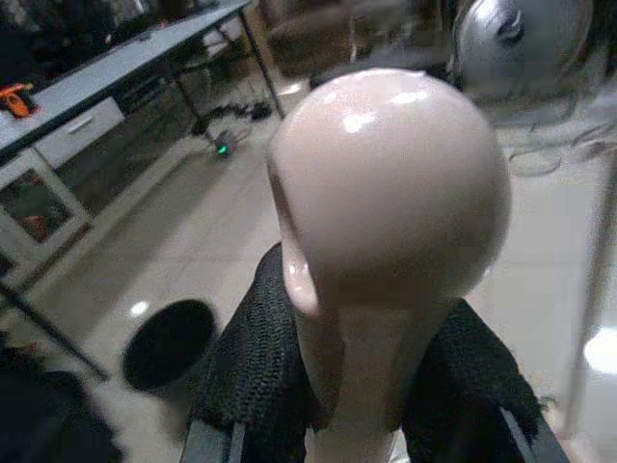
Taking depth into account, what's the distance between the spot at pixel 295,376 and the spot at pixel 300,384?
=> 2 mm.
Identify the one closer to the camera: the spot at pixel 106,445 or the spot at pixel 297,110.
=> The spot at pixel 297,110.
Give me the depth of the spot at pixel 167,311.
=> 925 mm.
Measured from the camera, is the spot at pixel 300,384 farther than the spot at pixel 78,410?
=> No.
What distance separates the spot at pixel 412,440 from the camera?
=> 68 mm.
